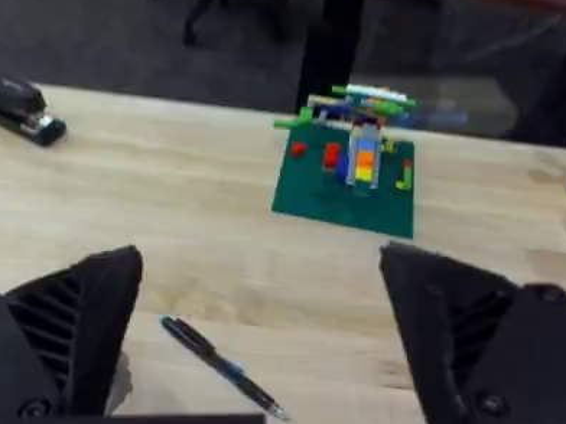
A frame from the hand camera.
Q: Find the distance between the toy-brick build at pixel <350, 163> and the camera. Measure in centimeters. Roughly is fine. Return JSON.
A: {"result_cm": 57}
Q: Please report the distance between the lens and pixel <312, 377>. Measure in centimeters. Roughly is fine. Return JSON.
A: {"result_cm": 48}
Q: Which is closest to the camera between pixel <249, 273> and pixel <546, 182>? Return JSON.
A: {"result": "pixel <249, 273>"}
Q: Find the depth of pixel <205, 10>. Measure in centimeters. Roughly is fine. Return JSON.
A: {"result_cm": 236}
Q: What's the camera depth reading for pixel <495, 56> (centimeters)? Roughly is fine. Return JSON.
A: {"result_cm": 237}
